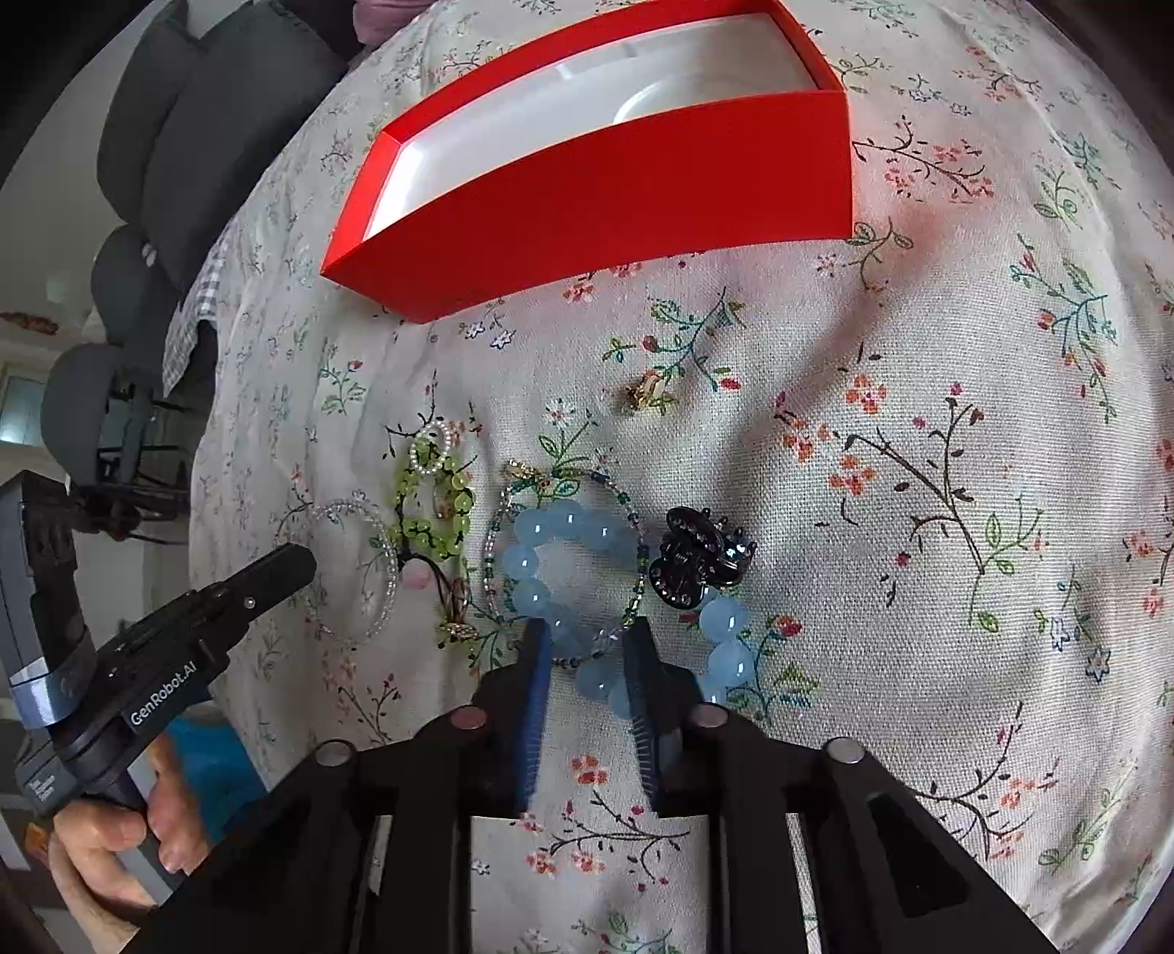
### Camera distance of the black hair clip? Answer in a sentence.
Its depth is about 4.2 inches.

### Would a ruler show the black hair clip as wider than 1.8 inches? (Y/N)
N

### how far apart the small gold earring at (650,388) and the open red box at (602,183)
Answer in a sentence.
My estimate is 2.3 inches.

